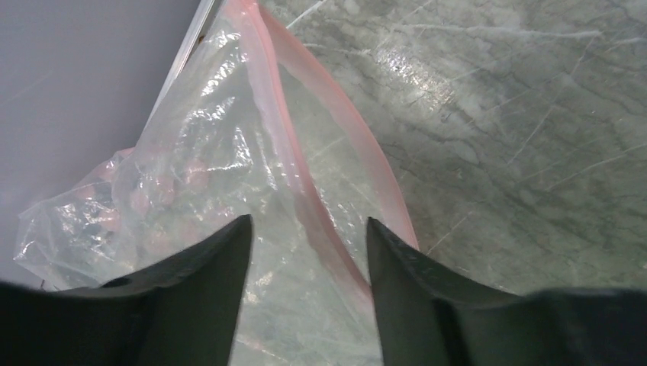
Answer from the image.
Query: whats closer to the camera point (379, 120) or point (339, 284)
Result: point (379, 120)
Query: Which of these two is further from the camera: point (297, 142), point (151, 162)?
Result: point (151, 162)
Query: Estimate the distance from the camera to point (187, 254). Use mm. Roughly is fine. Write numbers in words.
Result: ninety-eight millimetres
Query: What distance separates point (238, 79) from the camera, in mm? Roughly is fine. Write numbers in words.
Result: two hundred twenty millimetres
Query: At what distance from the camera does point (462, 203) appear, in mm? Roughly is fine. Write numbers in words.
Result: one hundred ninety millimetres
